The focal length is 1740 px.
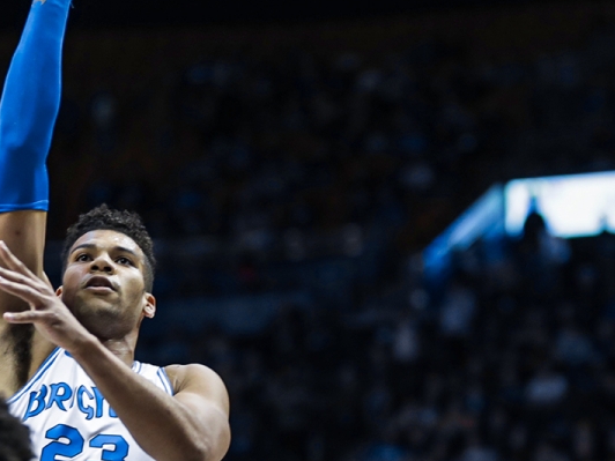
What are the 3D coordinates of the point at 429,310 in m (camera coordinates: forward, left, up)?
(20.59, -1.45, -0.95)

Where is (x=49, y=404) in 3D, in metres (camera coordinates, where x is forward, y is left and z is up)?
(4.91, 0.73, -0.49)

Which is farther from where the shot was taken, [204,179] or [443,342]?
[204,179]

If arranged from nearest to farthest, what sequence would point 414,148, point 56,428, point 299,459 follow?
point 56,428 → point 299,459 → point 414,148

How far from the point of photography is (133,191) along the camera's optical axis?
76.4ft

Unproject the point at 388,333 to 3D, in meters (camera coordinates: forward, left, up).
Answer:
(20.35, -0.96, -1.21)

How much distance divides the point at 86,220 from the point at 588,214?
17.2m

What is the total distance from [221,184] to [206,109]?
50.9 inches

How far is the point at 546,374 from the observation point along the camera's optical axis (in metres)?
18.6

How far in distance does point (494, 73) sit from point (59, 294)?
763 inches

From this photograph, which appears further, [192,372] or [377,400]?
[377,400]

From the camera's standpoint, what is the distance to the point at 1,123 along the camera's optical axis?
201 inches

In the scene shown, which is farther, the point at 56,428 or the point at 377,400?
the point at 377,400

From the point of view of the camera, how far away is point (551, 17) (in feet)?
80.6

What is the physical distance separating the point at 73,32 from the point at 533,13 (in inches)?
264

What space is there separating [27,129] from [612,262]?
1575 centimetres

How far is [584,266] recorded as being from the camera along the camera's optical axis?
19967 millimetres

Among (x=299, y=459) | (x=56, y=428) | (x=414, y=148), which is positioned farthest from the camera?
(x=414, y=148)

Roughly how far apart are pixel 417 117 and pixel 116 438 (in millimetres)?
18835

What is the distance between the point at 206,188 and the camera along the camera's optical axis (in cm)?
2347

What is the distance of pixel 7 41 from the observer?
84.2 feet

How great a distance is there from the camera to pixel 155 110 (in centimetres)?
2509

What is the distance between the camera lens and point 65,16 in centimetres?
531
